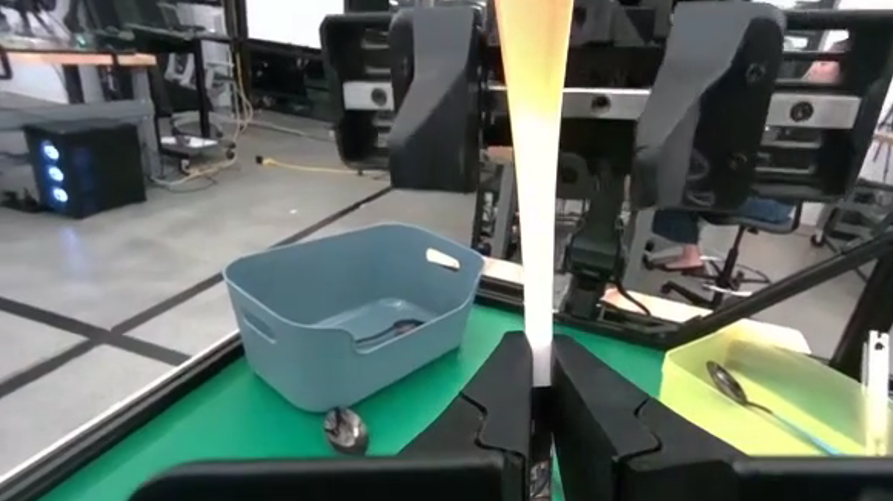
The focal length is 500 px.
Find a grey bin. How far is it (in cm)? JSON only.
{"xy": [323, 294], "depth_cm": 63.2}
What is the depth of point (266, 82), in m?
5.125
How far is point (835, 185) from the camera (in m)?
0.157
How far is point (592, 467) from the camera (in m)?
0.070
